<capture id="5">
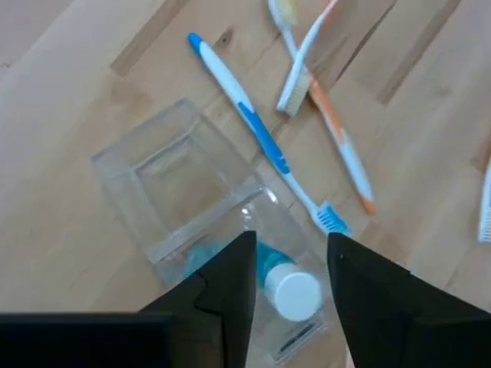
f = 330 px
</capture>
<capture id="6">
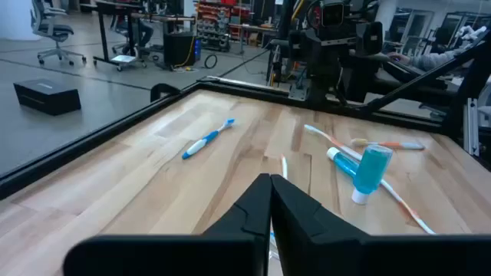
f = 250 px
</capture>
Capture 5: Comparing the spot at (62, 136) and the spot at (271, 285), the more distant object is the spot at (62, 136).
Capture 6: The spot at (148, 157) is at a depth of 0.328m.
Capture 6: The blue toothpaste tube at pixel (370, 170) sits 0.272m from the camera.
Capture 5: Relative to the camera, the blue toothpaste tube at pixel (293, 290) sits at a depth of 0.148m.
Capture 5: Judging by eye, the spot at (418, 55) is 0.262m from the camera.
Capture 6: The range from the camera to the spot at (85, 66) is 2.738m.
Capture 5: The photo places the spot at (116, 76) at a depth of 0.229m.
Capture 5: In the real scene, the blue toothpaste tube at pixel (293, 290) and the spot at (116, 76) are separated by 0.182m, point to point.
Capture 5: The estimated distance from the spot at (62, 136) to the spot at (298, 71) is 0.166m.
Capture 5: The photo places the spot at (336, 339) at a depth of 0.248m.
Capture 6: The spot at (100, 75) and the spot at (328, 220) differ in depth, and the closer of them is the spot at (328, 220).
